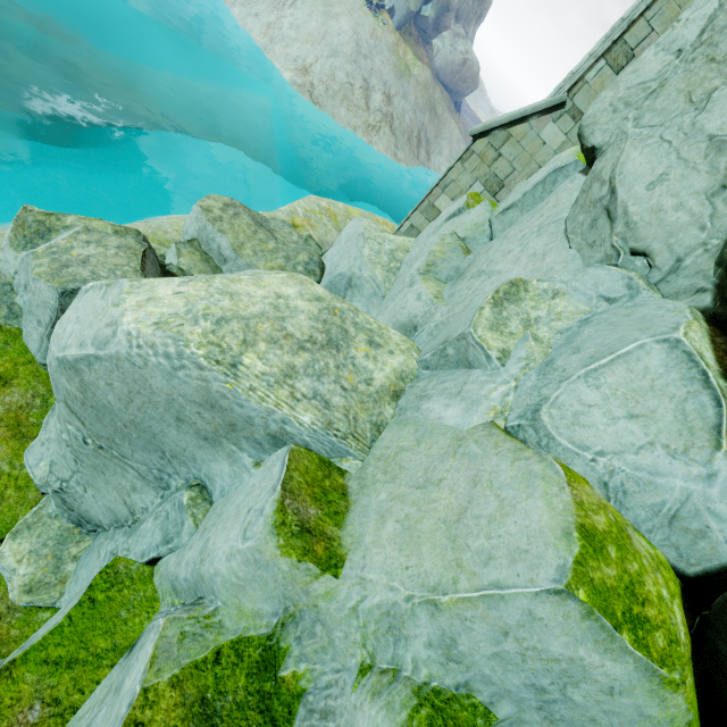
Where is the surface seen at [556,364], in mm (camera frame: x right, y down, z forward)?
(1424, 4, 2688)

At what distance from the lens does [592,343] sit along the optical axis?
8.62ft

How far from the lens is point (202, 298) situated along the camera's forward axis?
2895 mm

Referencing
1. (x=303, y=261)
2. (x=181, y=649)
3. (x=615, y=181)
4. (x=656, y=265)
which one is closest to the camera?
(x=181, y=649)

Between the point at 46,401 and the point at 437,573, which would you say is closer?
the point at 437,573

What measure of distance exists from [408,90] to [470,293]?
37.8 meters

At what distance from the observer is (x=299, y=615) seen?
2256mm

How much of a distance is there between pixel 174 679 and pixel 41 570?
4.49 meters

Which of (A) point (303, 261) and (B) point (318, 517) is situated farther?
(A) point (303, 261)

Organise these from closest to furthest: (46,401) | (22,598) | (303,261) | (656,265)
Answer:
1. (656,265)
2. (22,598)
3. (46,401)
4. (303,261)

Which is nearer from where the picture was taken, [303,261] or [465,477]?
[465,477]

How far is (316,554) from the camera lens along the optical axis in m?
2.24

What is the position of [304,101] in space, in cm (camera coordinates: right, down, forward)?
(-457, -2045, 2839)

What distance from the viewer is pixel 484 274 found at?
17.8 feet

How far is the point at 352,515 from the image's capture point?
250cm

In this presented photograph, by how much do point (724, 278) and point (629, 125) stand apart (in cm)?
221

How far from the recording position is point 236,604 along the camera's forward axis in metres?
2.42

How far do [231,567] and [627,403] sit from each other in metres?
2.77

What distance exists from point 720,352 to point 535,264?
2.61 m

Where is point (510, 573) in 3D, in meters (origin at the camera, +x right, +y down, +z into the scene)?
(0.68, 0.97, 1.68)

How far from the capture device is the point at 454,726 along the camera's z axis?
1.78 metres

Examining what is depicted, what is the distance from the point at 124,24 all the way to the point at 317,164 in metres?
14.4

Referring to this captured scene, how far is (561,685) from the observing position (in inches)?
64.0
